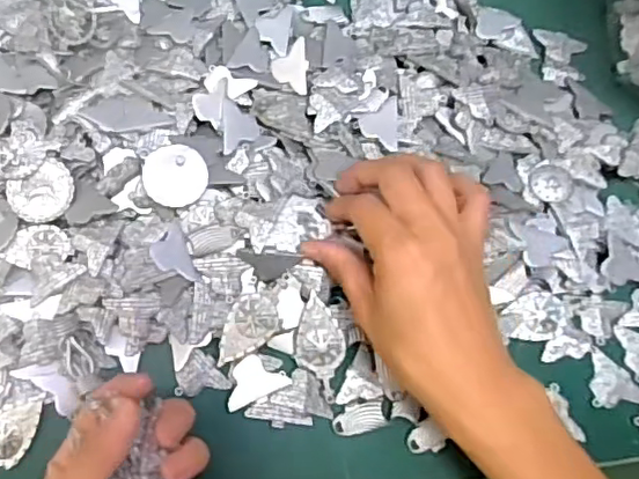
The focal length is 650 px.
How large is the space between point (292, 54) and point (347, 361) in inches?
7.41

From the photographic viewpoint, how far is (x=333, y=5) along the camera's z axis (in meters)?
0.437

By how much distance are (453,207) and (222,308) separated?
0.132 m

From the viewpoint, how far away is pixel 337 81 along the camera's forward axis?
0.408 m

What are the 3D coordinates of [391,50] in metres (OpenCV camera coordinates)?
(0.043, -0.124, 0.430)

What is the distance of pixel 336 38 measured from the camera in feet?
1.386

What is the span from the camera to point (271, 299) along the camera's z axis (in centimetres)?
36.2

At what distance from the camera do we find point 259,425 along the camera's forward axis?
0.370 meters

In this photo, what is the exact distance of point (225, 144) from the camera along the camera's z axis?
37.9 centimetres

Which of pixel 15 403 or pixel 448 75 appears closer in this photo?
pixel 15 403

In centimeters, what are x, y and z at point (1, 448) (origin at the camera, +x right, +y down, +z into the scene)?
(-16.9, 11.2, 32.9)

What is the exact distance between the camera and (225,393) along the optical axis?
1.200 ft

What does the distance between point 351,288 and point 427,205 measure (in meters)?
0.058

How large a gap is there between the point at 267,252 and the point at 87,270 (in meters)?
0.101

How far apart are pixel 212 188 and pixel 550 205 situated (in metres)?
0.201

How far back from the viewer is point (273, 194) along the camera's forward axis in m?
0.378

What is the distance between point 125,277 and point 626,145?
1.046ft

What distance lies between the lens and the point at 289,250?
14.64 inches

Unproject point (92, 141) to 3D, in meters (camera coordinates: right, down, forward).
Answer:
(-0.135, -0.058, 0.361)
